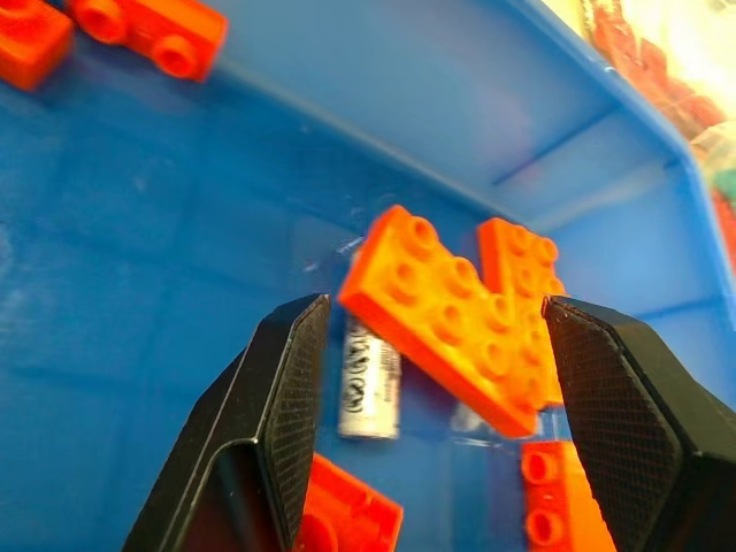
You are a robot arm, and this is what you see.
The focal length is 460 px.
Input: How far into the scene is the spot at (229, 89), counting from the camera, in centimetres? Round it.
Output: 13 centimetres.
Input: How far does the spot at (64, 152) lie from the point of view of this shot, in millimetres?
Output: 99 millimetres.
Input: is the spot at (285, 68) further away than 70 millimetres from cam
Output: Yes.
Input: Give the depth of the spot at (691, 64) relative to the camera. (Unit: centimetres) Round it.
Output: 30 centimetres.
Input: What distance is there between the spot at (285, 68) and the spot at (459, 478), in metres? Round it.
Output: 0.13 metres.
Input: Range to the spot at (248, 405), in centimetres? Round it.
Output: 6 centimetres.
